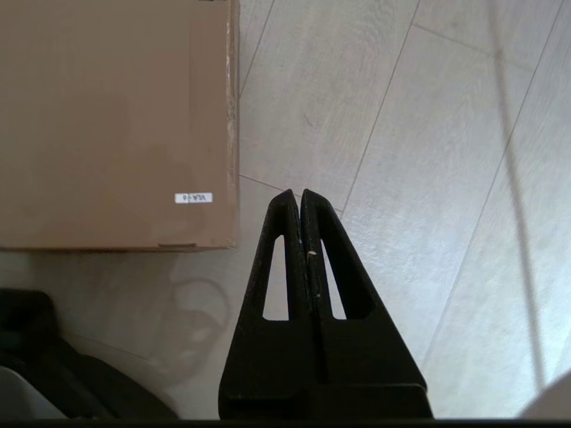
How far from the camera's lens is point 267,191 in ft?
1.793

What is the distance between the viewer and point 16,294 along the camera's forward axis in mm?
494

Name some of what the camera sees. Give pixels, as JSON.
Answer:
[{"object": "small white label", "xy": [193, 198]}, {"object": "shoebox", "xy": [81, 119]}]

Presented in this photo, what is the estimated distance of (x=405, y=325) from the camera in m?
0.558

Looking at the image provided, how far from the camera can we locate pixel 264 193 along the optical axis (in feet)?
1.795
